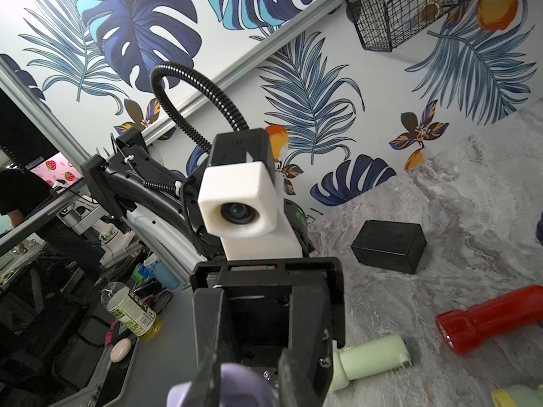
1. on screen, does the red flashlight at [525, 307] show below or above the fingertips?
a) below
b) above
b
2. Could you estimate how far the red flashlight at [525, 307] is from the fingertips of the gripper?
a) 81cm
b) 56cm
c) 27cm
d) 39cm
d
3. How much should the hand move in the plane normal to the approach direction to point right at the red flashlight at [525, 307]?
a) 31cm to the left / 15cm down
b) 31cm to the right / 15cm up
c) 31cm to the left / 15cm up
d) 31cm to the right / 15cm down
d
